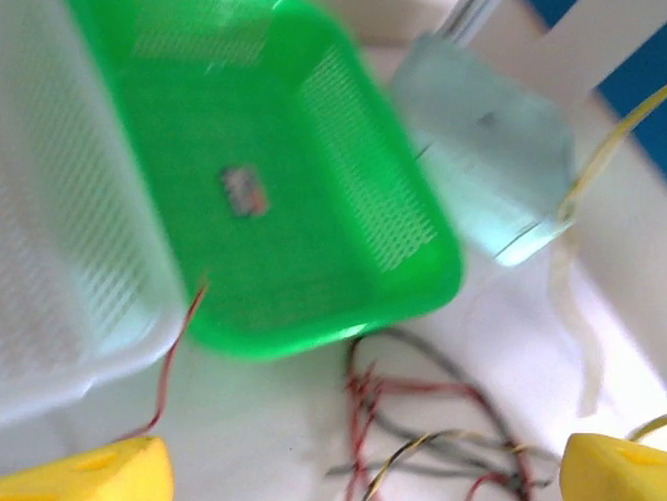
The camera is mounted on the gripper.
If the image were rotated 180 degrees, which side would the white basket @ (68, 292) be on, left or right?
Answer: Right.
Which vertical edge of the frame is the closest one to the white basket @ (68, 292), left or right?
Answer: Left.
